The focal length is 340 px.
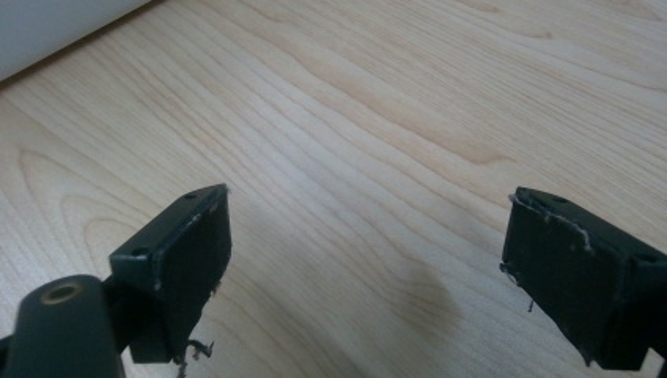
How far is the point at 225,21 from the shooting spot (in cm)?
17.9

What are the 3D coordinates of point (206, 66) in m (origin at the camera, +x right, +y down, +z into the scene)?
(-0.060, -0.058, 0.162)

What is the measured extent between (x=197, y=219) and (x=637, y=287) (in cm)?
8.7

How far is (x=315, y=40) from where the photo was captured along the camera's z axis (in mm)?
176

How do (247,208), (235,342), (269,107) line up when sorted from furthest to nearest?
(269,107)
(247,208)
(235,342)

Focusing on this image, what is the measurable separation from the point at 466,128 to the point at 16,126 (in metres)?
0.190

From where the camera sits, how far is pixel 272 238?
123 mm

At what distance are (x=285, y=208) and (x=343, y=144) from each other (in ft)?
0.125

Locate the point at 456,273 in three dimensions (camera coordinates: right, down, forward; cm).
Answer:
(4.4, 3.0, 12.1)

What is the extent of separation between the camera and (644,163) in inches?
5.95

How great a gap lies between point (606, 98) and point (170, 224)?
204 millimetres

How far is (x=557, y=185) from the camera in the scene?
5.60 inches

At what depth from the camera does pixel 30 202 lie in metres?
0.124

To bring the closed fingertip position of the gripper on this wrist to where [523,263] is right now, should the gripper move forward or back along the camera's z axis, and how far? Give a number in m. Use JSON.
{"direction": "back", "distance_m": 0.024}

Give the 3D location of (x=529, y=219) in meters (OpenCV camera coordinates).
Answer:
(0.049, 0.008, 0.085)

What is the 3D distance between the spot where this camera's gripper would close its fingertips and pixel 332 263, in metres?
0.023

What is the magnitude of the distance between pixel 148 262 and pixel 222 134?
9.1cm

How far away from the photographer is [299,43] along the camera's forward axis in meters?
0.174

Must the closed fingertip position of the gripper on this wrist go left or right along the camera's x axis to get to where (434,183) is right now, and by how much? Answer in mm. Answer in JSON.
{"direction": "right", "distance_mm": 33}

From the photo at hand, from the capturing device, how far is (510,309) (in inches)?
4.57

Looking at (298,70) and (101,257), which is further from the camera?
(298,70)

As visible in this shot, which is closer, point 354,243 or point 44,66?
point 354,243

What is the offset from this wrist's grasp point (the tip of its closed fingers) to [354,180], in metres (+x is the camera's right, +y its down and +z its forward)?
(0.000, -0.010, 0.025)

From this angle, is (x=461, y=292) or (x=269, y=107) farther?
(x=269, y=107)

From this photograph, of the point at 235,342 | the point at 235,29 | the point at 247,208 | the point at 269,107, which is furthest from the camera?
the point at 235,29

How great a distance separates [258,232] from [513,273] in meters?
0.082

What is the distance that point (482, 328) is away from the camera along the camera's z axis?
4.43 inches
